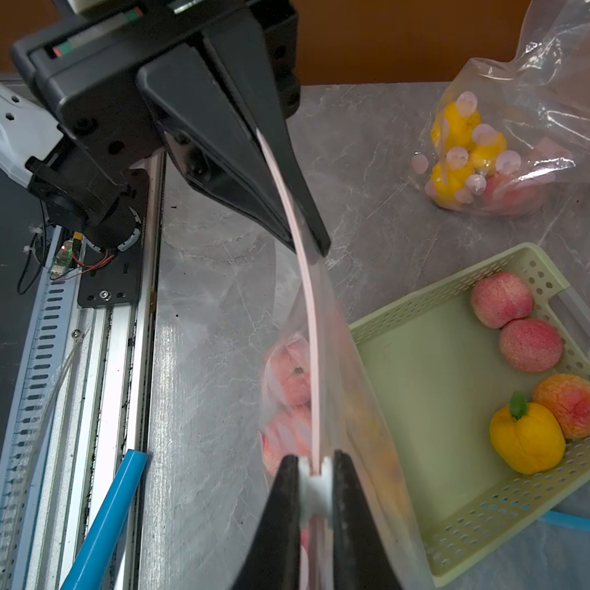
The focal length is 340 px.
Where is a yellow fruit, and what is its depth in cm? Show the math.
Position in the image: (525, 429)
Edges: (506, 461), (550, 412)
Apparent size = √((550 - 506)² + (461 - 412)²) = 66 px
Real size ≈ 6.6 cm
Depth = focal length × real size / apparent size = 340 × 6.6 / 66 = 34.0 cm
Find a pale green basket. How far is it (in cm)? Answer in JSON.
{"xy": [440, 374], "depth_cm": 41.7}
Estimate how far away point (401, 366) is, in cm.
41.9
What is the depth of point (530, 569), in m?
0.348
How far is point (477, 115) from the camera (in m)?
0.383
